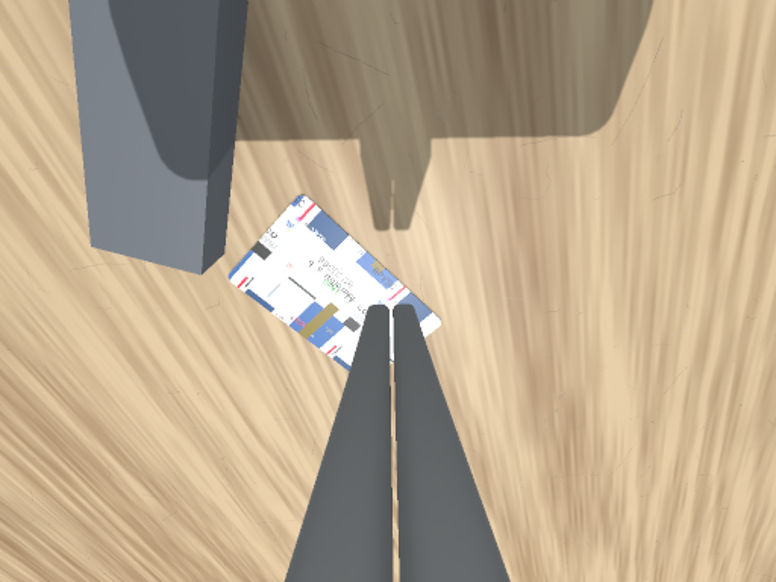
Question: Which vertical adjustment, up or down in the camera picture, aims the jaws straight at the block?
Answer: Nudge it up.

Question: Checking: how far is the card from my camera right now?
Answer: Roughly 163 mm.

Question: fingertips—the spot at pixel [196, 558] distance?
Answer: 287 mm away.

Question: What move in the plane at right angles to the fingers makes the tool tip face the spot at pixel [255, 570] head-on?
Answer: 103 mm left and 258 mm down.

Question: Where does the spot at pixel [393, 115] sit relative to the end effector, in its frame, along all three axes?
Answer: I'd say 1 mm right, 58 mm up and 48 mm forward.

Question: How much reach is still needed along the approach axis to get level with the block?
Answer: That'd be 27 mm.

